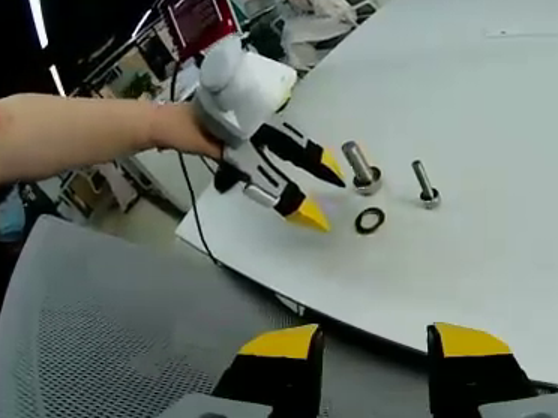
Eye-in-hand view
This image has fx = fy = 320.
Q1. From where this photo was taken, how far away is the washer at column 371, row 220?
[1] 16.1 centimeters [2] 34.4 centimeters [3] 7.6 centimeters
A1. 2

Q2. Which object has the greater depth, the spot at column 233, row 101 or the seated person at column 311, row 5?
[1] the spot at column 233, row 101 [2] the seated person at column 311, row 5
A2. 2

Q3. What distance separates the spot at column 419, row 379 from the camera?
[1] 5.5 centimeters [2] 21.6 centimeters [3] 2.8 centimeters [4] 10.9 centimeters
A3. 2

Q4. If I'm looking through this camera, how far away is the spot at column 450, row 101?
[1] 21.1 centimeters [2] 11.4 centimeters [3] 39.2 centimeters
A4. 3

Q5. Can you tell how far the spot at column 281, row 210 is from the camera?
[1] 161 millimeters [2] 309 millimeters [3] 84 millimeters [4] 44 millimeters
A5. 2

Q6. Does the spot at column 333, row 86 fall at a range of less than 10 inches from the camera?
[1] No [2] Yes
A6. 1

